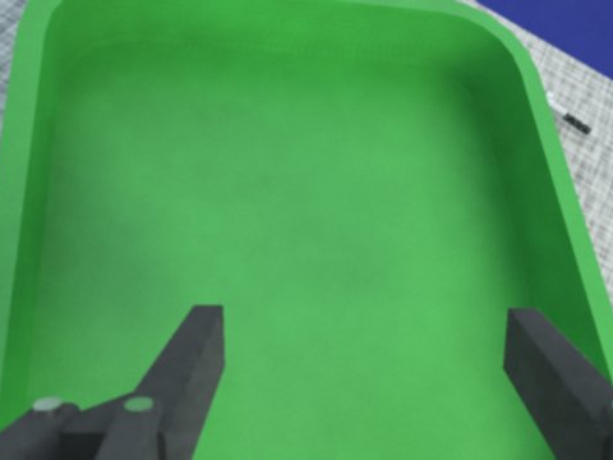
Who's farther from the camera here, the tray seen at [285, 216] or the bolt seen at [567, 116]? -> the bolt
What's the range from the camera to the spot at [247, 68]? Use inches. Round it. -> about 9 inches
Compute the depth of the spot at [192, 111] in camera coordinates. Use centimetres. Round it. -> about 22 centimetres
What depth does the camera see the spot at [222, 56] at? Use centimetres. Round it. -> about 24 centimetres
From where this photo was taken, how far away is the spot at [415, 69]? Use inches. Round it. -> about 10 inches
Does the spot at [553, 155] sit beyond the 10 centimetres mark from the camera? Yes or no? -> yes
